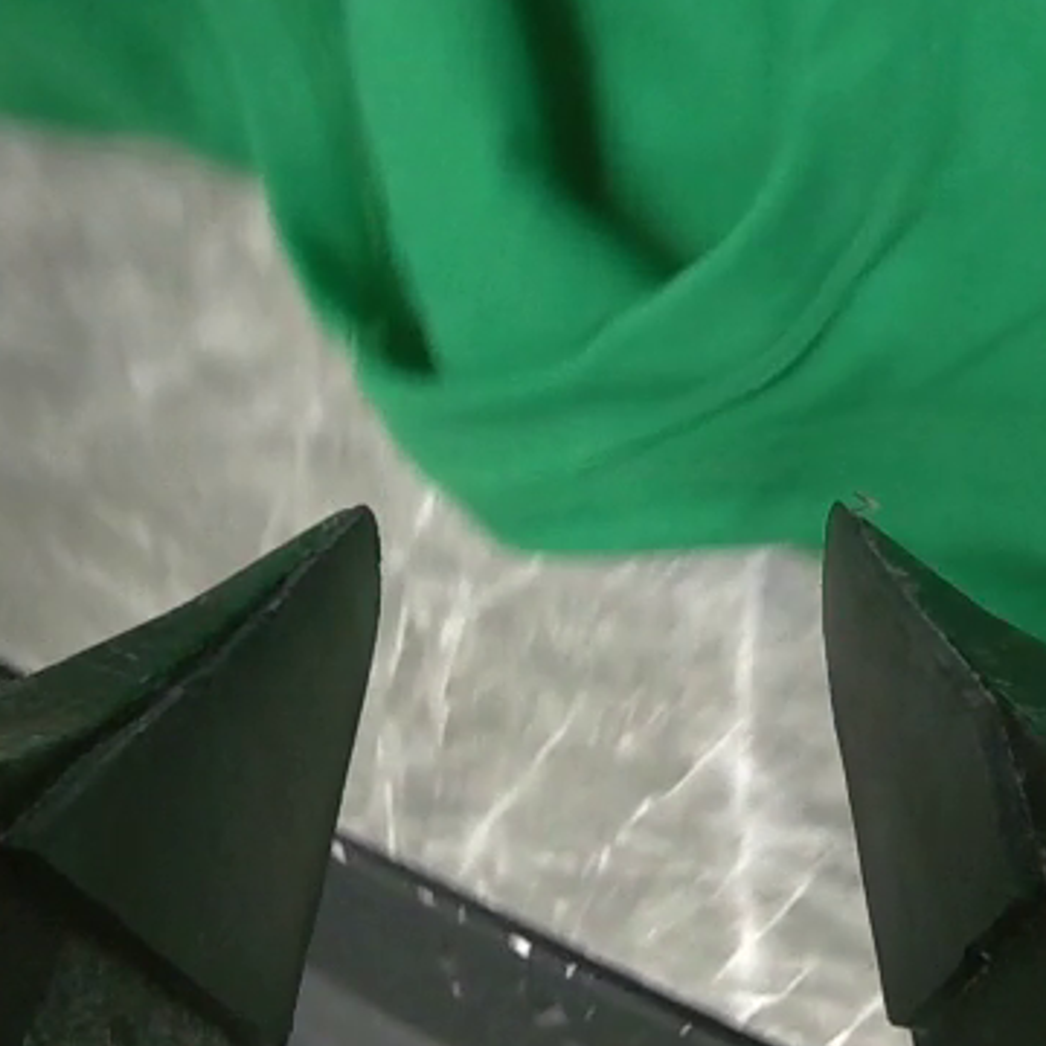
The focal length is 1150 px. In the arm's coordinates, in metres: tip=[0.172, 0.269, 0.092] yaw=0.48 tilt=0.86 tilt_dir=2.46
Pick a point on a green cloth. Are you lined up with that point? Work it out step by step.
Green cloth: pixel (745, 106)
Where the gripper would land if lowered straight down: (730, 484)
Gap right in the picture ≈ 0.005 m
Gap up in the picture ≈ 0.062 m
Picture right, in the arm's axes = (cos(yaw), sin(yaw)) = (cos(0.48), sin(0.48)) = (0.887, 0.462)
Picture up, in the arm's axes = (-sin(yaw), cos(yaw)) = (-0.462, 0.887)
Move = gap right × picture right + gap up × picture up = 0.005 × (0.887, 0.462) + 0.062 × (-0.462, 0.887) = (-0.024, 0.057) m
Target = tip + move = (0.172, 0.269) + (-0.024, 0.057) = (0.148, 0.326) m
Distance to move = √((-0.024)² + 0.057²) = 0.062 m
Lined up (within 0.02 m)? 0.062 ≥ 0.02, so no
